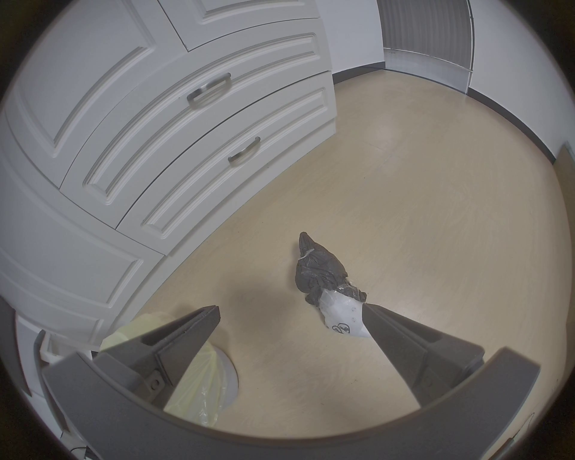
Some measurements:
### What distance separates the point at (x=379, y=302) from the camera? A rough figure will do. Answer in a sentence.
The distance between the lens and the point at (x=379, y=302) is 11in.

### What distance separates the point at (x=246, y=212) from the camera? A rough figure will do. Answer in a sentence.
The distance between the lens and the point at (x=246, y=212) is 20in.

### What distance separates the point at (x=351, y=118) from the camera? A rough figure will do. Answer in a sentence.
The distance between the lens and the point at (x=351, y=118) is 25in.

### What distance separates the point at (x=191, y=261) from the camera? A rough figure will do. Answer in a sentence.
The distance between the lens and the point at (x=191, y=261) is 19in.

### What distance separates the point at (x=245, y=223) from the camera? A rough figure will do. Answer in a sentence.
The distance between the lens and the point at (x=245, y=223) is 19in.

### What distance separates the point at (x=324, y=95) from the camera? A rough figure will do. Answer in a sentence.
The distance between the lens and the point at (x=324, y=95) is 17in.

